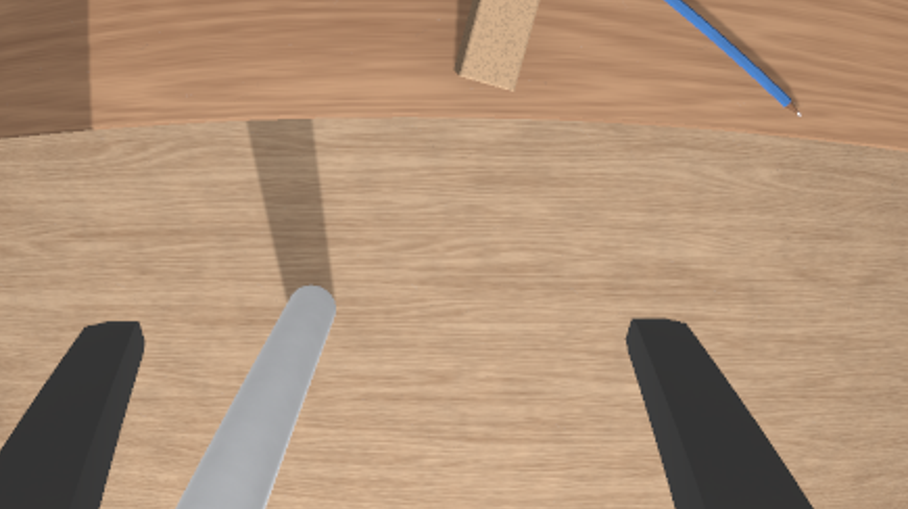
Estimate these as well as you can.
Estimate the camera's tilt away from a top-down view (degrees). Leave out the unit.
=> 17
